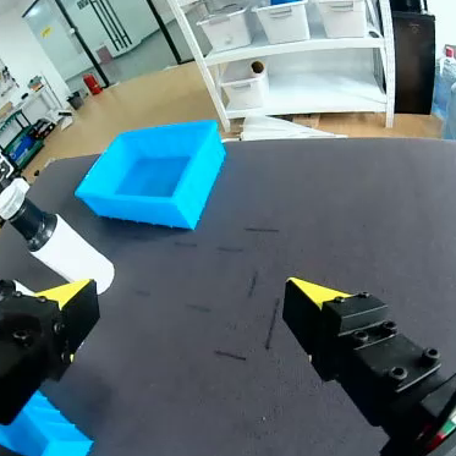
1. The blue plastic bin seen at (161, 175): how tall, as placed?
around 6.9cm
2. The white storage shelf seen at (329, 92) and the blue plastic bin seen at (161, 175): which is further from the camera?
the white storage shelf
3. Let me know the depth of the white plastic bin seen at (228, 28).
around 121.6cm
